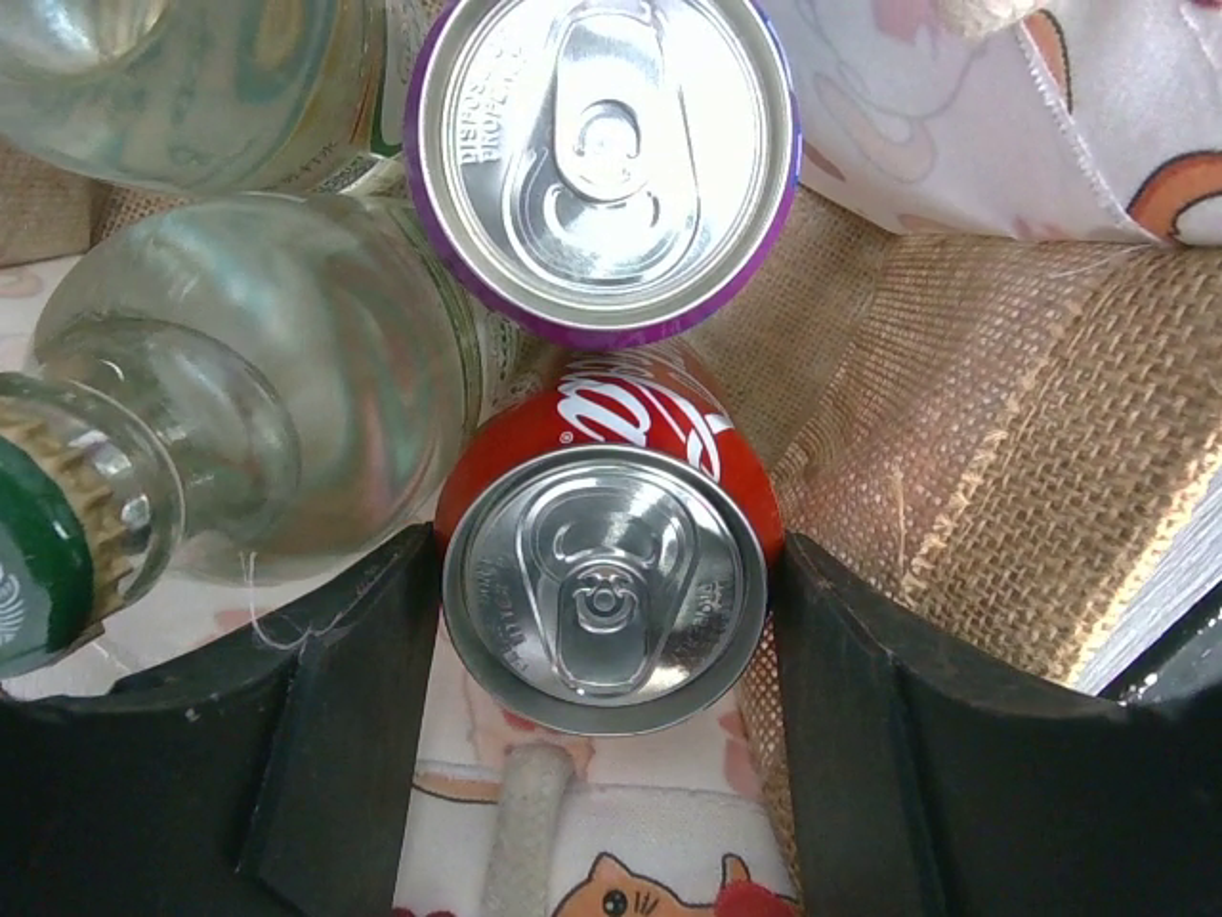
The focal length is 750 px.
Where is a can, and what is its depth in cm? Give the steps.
Pixel: (600, 148)
Endpoints: (409, 174), (797, 174)
Span in the image = 797 - 409 = 388 px
Actual span: about 5.9 cm
Depth = focal length * actual span / span in the image = 750 * 5.9 / 388 = 11.4 cm
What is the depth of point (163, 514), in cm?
7.3
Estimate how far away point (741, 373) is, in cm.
23.5
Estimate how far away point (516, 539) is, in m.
0.113
